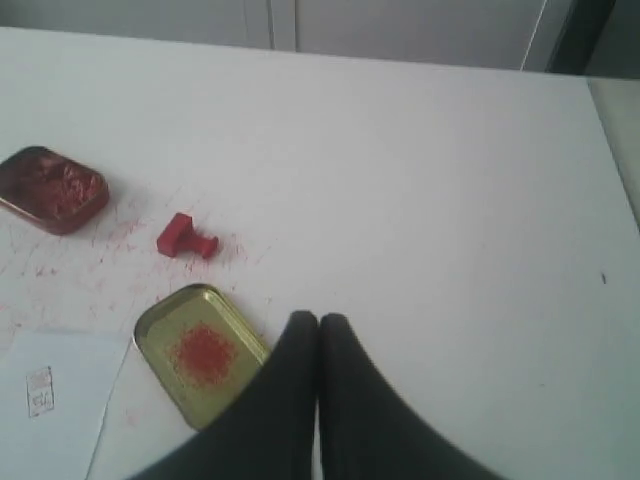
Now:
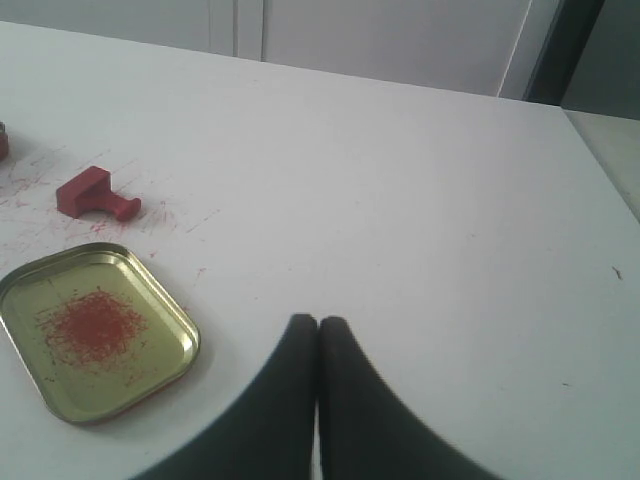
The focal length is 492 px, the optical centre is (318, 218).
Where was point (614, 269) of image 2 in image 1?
[601, 274]
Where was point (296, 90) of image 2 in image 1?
[332, 89]
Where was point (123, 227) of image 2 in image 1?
[208, 263]
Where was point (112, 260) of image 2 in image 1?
[206, 296]
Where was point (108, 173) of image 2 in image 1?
[190, 218]
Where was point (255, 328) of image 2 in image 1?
hidden
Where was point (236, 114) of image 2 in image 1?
[281, 128]
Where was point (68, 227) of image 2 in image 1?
[169, 267]
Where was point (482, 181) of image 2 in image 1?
[498, 185]
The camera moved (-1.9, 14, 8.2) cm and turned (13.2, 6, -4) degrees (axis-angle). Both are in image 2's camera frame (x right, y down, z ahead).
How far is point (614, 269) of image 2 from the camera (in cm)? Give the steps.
In image 1: (601, 274)
Lens distortion: small
Without the rotation = (601, 274) rotated by (-13.2, -6, 4) degrees = (541, 406)
Parallax in y = 406 − 269 = 137 px
Pixels from centre = 406 − 218 = 188 px
Depth = (focal length × move down − pixels from centre × move ahead) / parallax = (492 × 14 − 188 × 8.2) / 137 = (6888 − 1541.6) / 137 = 5346.4 / 137 = 39.0 cm
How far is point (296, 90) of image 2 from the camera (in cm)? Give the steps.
In image 1: (332, 89)
Lens distortion: small
Without the rotation = (332, 89) rotated by (-13.2, -6, 4) degrees = (285, 205)
Parallax in y = 205 − 90 = 115 px
Pixels from centre = 205 − 218 = -13 px
Depth = (focal length × move down − pixels from centre × move ahead) / parallax = (492 × 14 − (-13) × 8.2) / 115 = (6888 − (-106.6)) / 115 = 6994.6 / 115 = 60.8 cm
